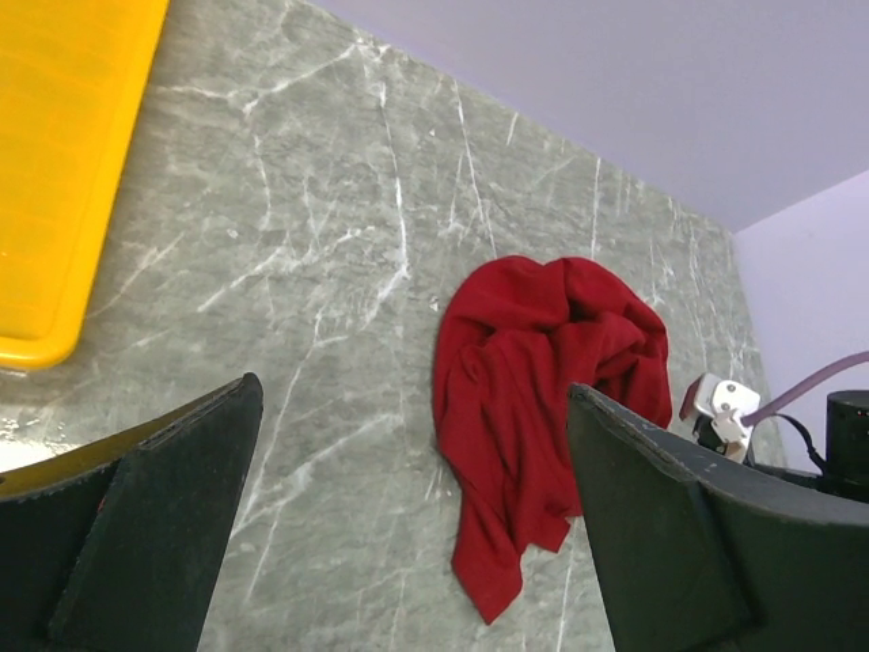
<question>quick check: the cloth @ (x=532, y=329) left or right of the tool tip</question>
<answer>right</answer>
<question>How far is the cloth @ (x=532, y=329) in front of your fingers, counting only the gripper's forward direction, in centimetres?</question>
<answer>approx. 21.6 cm</answer>
